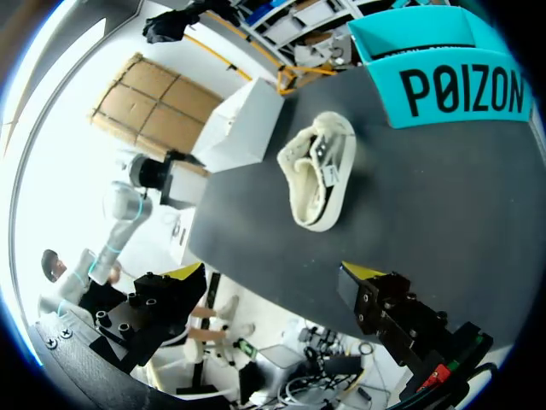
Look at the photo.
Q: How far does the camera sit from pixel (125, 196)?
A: 377 millimetres
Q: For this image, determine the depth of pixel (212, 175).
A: 823 millimetres
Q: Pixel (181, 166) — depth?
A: 1464 millimetres
